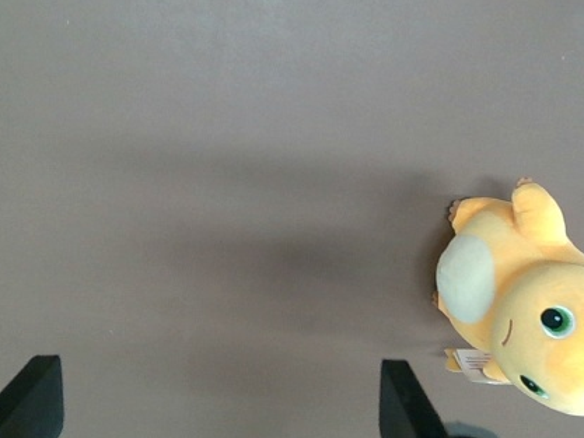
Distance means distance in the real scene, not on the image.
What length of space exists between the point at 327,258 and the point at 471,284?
0.511ft

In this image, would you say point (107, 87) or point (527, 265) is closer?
point (527, 265)

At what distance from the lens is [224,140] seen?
576 millimetres

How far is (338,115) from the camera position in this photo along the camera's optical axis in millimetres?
573

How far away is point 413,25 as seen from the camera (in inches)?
21.76

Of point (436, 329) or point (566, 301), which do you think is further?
point (436, 329)

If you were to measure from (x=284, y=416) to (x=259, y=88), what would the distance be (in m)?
0.38

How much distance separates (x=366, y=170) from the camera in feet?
1.95

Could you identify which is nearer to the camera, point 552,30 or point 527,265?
point 527,265

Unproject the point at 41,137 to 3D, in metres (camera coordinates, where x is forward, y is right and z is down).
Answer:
(0.565, -0.261, -0.084)

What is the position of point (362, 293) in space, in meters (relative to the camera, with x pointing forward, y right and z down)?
(0.635, 0.078, 0.082)

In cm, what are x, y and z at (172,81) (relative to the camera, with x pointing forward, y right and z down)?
(55.6, -12.2, -14.1)

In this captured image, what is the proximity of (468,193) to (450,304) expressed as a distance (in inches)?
4.83

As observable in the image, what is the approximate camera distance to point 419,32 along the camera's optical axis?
1.821 ft

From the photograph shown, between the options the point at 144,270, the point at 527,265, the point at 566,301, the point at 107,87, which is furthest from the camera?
the point at 144,270

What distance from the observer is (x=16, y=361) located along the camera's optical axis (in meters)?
0.65

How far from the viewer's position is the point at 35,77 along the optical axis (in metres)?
0.55

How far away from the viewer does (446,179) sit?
23.64 inches

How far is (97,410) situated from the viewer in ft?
2.16

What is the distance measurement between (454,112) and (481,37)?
80mm

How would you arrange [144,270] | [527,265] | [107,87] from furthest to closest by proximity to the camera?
[144,270] → [107,87] → [527,265]

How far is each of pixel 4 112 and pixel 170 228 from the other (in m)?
0.21

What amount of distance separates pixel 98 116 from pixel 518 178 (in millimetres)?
450
